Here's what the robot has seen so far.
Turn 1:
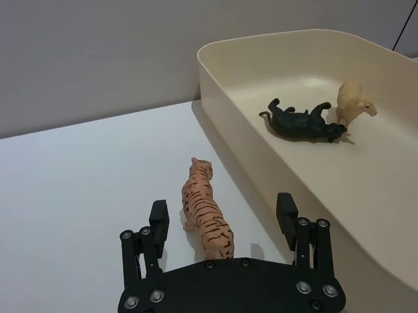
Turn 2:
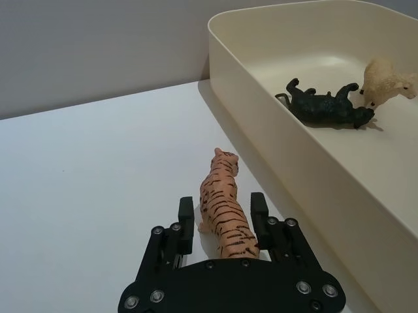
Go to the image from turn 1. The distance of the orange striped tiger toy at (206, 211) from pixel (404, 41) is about 57 cm.
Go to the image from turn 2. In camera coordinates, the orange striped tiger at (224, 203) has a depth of 16 cm.
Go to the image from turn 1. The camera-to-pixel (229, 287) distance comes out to 11 cm.
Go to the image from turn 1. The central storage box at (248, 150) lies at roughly 24 cm from the camera.
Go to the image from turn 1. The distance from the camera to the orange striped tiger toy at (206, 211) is 17 cm.
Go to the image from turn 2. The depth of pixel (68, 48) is 25 cm.
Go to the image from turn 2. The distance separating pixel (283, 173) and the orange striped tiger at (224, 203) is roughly 7 cm.
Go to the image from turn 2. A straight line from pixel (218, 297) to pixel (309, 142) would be 11 cm long.
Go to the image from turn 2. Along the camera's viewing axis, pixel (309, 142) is 16 cm out.
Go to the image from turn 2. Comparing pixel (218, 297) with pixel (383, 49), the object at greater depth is pixel (383, 49).
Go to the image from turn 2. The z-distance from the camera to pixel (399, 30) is 31 cm.
